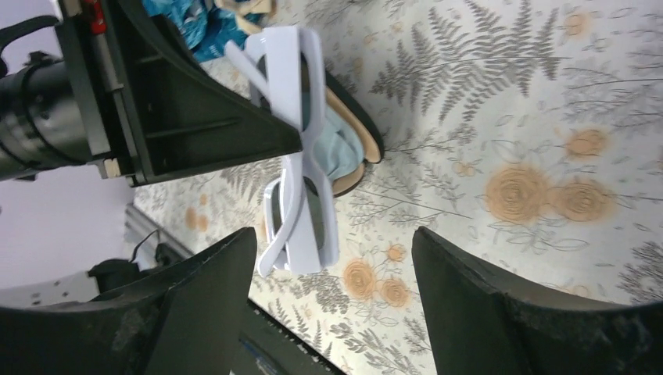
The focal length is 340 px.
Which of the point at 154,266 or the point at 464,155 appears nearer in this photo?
the point at 464,155

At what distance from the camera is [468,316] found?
0.086 m

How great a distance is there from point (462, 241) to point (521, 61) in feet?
0.478

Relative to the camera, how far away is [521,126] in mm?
249

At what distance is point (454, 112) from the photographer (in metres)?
0.281

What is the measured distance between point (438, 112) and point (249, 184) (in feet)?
0.911

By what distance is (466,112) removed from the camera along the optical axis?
0.275 m

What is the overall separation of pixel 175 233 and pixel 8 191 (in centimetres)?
31.4

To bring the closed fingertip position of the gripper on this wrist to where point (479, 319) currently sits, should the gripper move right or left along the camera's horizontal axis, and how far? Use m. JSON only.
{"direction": "right", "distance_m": 0.035}

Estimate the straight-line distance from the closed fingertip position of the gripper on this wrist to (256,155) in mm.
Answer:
68

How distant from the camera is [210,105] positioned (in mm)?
180

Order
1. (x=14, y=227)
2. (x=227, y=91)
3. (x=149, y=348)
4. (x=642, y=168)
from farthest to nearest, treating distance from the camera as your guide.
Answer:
1. (x=14, y=227)
2. (x=642, y=168)
3. (x=227, y=91)
4. (x=149, y=348)

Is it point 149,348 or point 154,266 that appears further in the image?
point 154,266

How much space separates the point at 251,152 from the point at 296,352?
0.318 metres

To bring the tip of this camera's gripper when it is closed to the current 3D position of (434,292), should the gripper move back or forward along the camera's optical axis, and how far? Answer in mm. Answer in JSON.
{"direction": "back", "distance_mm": 33}

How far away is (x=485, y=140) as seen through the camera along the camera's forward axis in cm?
26.6

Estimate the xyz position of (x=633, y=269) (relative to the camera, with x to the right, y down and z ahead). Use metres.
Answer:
(0.189, 0.050, 0.211)

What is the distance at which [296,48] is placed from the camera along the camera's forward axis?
18.5 cm

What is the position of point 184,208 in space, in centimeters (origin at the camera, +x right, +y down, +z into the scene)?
(-26.6, 3.0, 59.4)

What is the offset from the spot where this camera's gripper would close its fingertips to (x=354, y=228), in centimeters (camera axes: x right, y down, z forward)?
(2.1, 2.0, 20.3)

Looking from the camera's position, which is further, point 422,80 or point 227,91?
point 422,80

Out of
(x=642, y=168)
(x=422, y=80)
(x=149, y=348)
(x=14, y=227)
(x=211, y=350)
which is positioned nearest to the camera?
(x=149, y=348)

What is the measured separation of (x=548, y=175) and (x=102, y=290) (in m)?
0.546

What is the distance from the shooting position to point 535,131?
9.58 inches

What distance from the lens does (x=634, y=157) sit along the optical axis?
0.209 meters

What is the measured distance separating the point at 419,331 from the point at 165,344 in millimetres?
279

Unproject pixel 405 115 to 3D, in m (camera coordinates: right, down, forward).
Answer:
(0.065, -0.070, 0.311)
